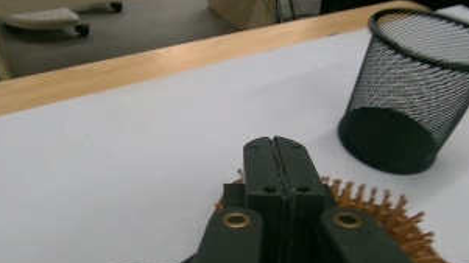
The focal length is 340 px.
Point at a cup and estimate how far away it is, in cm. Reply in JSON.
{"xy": [432, 58], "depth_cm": 19.8}
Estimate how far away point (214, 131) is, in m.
0.288
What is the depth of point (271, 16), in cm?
170.3
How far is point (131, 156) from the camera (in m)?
0.260
